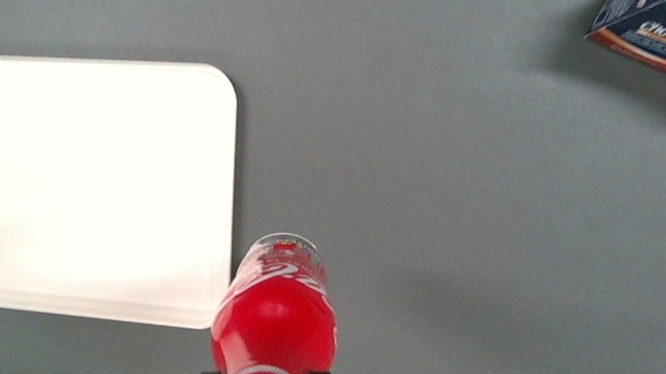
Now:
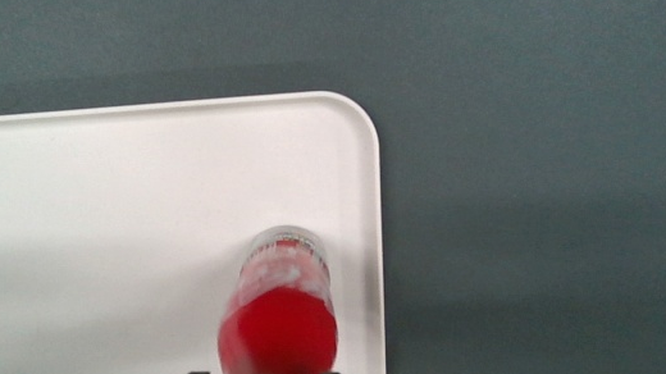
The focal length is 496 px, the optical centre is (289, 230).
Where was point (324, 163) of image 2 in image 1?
[194, 103]
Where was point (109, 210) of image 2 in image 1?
[64, 115]
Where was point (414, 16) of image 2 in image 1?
[257, 18]
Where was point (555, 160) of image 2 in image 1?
[342, 122]
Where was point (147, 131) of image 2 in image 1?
[93, 69]
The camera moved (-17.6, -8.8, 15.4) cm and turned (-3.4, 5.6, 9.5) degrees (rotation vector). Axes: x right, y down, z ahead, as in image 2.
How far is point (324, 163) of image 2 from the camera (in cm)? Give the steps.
Same point in image 1: (194, 103)
Lens distortion: small
Corrected for the turn = (194, 103) rotated by (3.4, -5.6, -9.5) degrees = (118, 90)
Parallax in x = 118 - 324 = -206 px
Pixels from centre = 118 - 289 = -171 px
Depth = (focal length * move right - pixels from centre * move ahead) / parallax = (496 * (-17.6) - (-171) * 15.4) / (-206) = (-8729.6 - (-2633.4)) / (-206) = -6096.2 / (-206) = 29.6 cm
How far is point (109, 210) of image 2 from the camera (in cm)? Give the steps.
Same point in image 1: (64, 115)
Lens distortion: small
Corrected for the turn = (64, 115) rotated by (3.4, -5.6, -9.5) degrees = (-21, 122)
Parallax in x = -21 - 109 = -130 px
Pixels from centre = -21 - 289 = -310 px
Depth = (focal length * move right - pixels from centre * move ahead) / parallax = (496 * (-17.6) - (-310) * 15.4) / (-130) = (-8729.6 - (-4774)) / (-130) = -3955.6 / (-130) = 30.4 cm
